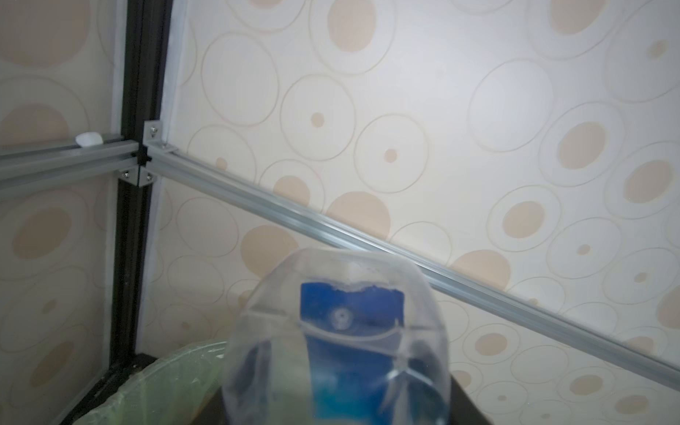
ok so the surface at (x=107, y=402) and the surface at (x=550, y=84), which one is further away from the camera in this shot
The surface at (x=550, y=84) is the more distant one.
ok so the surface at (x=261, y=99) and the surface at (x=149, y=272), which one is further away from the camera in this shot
The surface at (x=149, y=272) is the more distant one.
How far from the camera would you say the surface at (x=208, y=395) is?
Approximately 31.0 cm.
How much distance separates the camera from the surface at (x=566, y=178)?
Approximately 34.3 cm.
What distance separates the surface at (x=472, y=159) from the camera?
34.2 cm from the camera.
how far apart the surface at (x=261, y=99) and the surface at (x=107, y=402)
approx 33.7 cm
